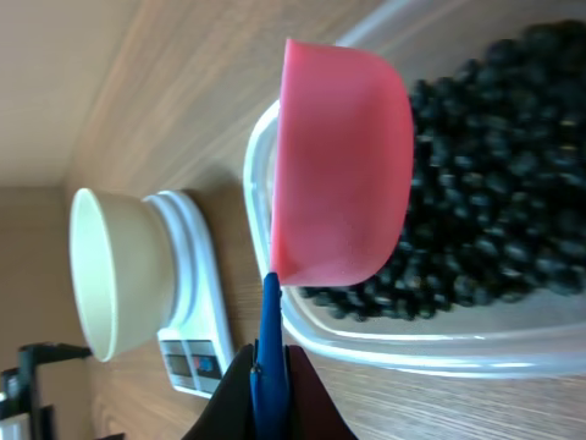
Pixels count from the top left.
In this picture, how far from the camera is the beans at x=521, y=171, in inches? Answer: I'd say 5.4 inches.
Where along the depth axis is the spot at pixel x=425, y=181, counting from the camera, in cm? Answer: Close to 16.0 centimeters.
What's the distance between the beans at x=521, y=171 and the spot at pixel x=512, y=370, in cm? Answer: 6.5 centimeters
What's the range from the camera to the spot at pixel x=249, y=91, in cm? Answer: Somewhere near 31.7 centimeters.
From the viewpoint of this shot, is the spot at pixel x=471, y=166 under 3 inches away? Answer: no
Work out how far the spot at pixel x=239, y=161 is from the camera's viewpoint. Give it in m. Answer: Close to 0.337 meters.
